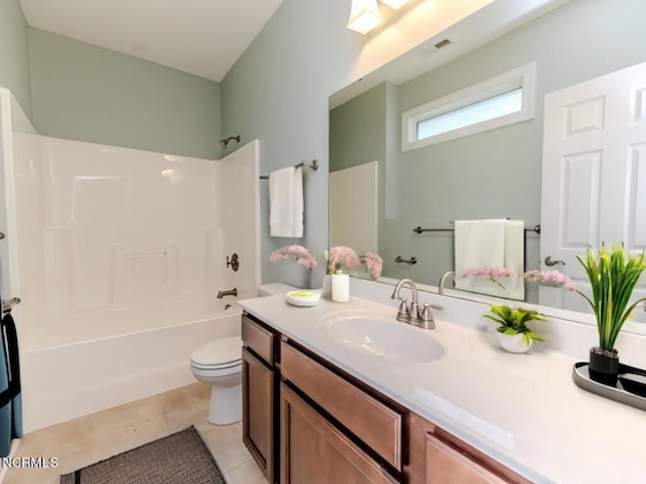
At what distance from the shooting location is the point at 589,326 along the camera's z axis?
2.80 ft

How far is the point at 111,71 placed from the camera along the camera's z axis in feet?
8.94

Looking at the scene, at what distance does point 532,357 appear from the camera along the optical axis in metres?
0.88

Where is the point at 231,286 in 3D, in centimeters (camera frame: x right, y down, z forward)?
(-93, 45, 306)

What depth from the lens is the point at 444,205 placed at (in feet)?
4.07

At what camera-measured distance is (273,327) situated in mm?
1244

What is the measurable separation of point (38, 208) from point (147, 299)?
1132 mm

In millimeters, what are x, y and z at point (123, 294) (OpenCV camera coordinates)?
(-1864, 488, 2827)

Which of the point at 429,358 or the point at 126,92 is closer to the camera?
the point at 429,358

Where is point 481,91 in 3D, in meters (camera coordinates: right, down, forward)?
(0.59, -0.56, 1.13)

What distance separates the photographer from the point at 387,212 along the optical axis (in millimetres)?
1484

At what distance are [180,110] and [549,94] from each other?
3161mm

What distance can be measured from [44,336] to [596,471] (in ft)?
10.1

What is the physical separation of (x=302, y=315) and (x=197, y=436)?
3.70 feet

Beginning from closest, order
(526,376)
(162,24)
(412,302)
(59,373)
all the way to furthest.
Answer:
(526,376)
(412,302)
(59,373)
(162,24)

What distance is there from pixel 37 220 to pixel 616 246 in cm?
336

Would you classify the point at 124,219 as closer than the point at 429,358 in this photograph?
No

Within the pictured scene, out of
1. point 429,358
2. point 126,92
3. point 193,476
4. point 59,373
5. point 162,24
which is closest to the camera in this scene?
point 429,358

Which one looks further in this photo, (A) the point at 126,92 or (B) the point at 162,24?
(A) the point at 126,92

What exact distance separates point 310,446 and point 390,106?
146 cm

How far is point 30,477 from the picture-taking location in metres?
1.48

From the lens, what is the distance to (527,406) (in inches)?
24.9

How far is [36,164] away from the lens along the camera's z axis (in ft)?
7.73
